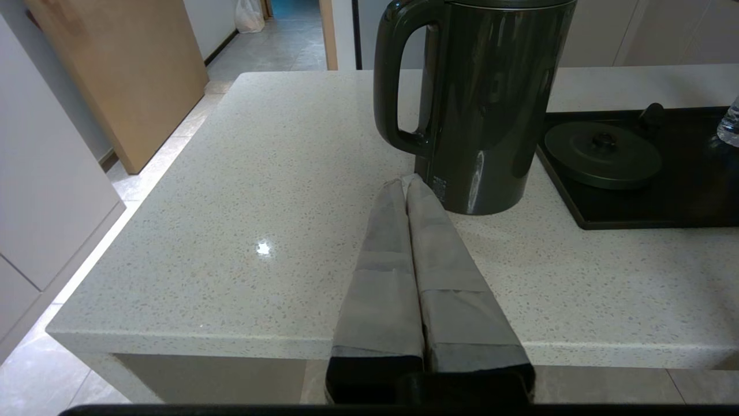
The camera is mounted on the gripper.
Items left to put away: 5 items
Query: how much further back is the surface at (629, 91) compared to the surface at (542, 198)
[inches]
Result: 8.3
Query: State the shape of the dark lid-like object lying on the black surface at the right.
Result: It is round and flat.
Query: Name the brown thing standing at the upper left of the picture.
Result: A wooden door.
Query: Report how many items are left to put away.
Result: There are 5 items left to put away.
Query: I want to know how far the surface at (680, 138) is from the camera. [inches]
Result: 21.6
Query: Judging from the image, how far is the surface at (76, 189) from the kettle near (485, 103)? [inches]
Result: 78.1
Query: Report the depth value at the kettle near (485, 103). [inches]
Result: 14.2
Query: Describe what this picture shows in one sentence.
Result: A gripper with two grey, fabric-like fingers reaches over a pale speckled countertop toward a dark kettle, with a black tray to the right and an open wooden door in the background.
